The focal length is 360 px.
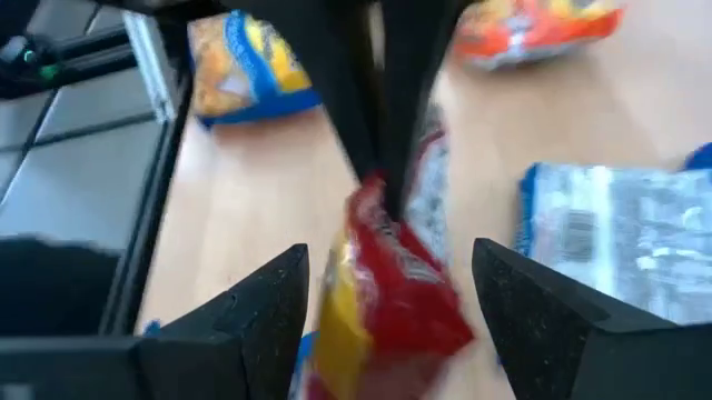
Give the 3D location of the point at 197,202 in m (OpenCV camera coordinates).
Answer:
(-0.133, 0.003, 0.305)

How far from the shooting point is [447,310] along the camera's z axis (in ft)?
0.294

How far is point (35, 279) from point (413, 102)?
0.366m

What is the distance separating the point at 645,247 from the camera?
180 millimetres

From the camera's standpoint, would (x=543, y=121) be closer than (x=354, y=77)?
No

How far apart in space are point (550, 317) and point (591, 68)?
0.282 m

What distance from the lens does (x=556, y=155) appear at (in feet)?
0.817

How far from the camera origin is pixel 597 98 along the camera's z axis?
0.263 m

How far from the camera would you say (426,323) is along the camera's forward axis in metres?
0.089

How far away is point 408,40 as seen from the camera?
0.298 ft

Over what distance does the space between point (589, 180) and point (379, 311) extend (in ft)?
0.580

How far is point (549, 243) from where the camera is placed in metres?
0.193

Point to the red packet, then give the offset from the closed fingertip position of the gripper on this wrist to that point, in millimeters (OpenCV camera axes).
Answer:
(383,290), offset (-4, 4, -21)

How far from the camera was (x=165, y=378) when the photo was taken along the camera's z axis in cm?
3.8

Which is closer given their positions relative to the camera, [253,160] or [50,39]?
[253,160]

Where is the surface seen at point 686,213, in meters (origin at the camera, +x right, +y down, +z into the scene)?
(0.170, 0.007, 0.183)

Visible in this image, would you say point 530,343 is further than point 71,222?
No

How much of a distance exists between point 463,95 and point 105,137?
0.363 meters
